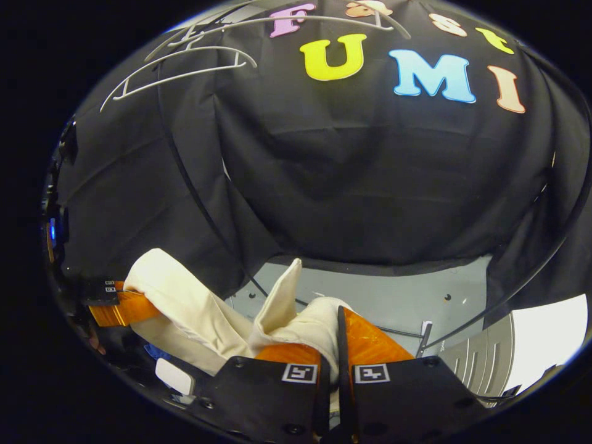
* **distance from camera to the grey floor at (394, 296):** 0.88 m
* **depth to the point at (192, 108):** 0.70 m
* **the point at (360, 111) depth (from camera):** 0.62 m
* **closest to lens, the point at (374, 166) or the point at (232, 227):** the point at (374, 166)
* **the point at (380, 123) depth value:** 0.62 m
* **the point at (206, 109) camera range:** 0.76 m
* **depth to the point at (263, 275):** 1.21 m
